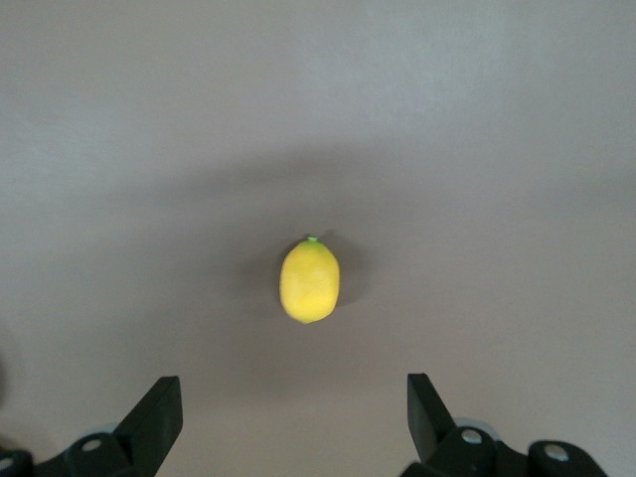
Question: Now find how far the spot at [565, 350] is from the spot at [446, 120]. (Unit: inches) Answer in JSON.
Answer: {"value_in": 12.1}

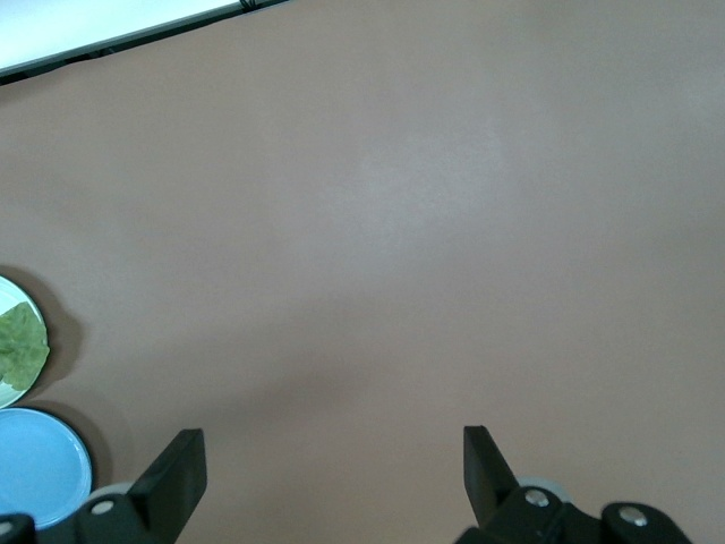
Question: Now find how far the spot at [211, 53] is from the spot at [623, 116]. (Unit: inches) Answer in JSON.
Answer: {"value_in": 23.4}

